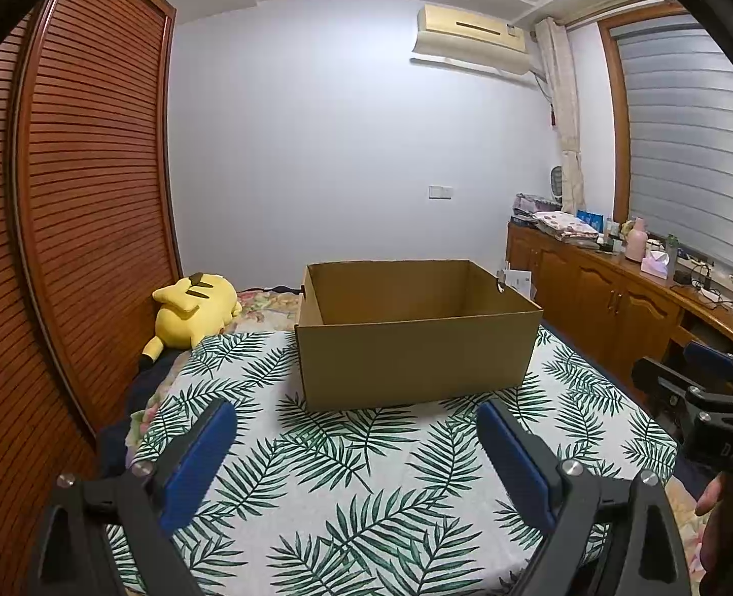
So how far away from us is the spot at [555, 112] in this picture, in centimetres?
164.9 cm

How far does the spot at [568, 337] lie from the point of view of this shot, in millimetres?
1607 mm

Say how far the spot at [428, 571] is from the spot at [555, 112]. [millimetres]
2528 mm

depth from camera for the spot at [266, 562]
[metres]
0.177 m

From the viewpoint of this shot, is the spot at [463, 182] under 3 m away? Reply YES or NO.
YES

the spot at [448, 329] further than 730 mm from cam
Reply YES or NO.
NO

